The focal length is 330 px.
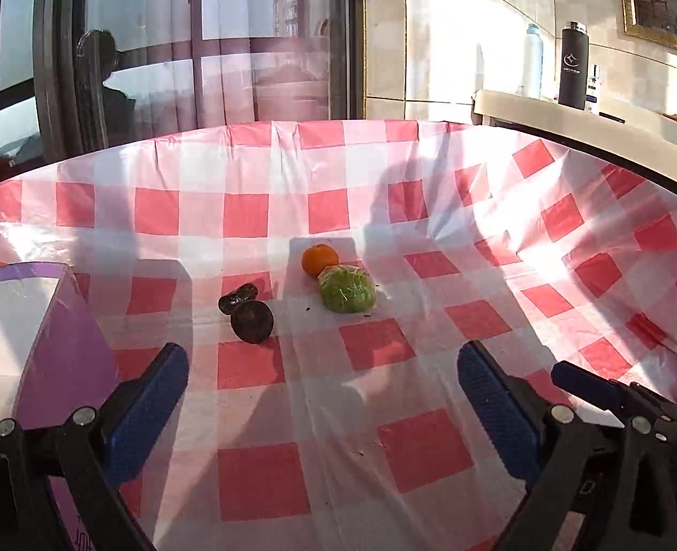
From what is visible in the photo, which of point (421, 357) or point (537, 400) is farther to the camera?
point (421, 357)

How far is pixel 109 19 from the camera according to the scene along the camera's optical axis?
30.5cm

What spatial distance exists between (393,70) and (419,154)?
212mm

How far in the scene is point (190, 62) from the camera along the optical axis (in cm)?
49.7

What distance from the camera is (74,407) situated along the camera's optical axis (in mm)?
136

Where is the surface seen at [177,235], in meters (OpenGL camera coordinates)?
(-0.192, 0.046, -0.359)

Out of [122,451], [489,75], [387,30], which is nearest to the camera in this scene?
[122,451]

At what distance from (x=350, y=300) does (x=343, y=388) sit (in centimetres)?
9.6

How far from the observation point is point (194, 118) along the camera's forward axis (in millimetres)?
560

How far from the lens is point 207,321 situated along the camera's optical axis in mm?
310

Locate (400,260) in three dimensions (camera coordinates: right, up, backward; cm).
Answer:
(7.8, 1.8, -41.1)

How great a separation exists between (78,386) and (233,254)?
26.4cm

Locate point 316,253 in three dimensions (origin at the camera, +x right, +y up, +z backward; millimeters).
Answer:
(-24, 24, -364)

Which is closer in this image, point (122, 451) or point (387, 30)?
point (122, 451)

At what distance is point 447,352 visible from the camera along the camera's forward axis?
11.12 inches

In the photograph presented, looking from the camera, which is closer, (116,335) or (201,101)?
(116,335)

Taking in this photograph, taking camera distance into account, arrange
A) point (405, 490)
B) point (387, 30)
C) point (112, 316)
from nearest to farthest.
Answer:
point (405, 490) → point (112, 316) → point (387, 30)

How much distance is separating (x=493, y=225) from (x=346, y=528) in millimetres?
420

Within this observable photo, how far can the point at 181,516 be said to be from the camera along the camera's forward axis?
0.15m

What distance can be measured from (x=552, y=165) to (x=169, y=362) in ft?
1.61

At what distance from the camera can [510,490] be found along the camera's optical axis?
0.17 m

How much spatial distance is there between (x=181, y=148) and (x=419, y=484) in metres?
0.39

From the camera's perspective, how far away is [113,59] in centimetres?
35.1
